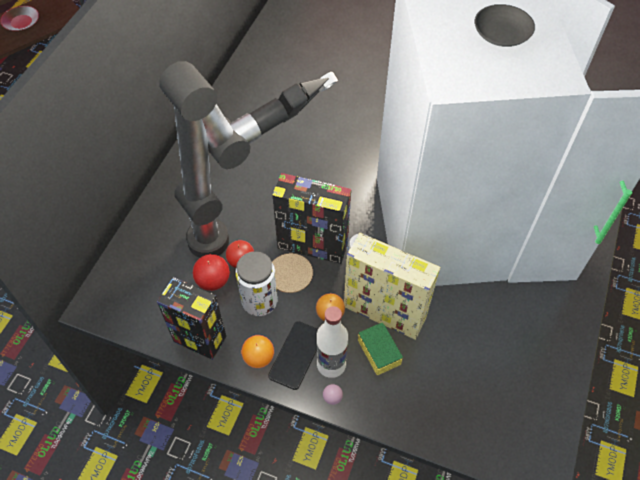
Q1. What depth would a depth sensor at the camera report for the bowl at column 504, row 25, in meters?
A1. 1.16 m.

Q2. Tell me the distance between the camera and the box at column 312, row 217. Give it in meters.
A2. 1.46 m.

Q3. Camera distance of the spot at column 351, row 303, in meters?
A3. 1.50 m.

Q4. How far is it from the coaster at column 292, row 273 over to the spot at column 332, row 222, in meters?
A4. 0.18 m.

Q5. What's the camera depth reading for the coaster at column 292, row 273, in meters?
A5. 1.57 m.

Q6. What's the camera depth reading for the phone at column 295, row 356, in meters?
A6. 1.46 m.

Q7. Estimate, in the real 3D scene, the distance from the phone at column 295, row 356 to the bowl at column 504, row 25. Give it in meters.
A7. 0.76 m.

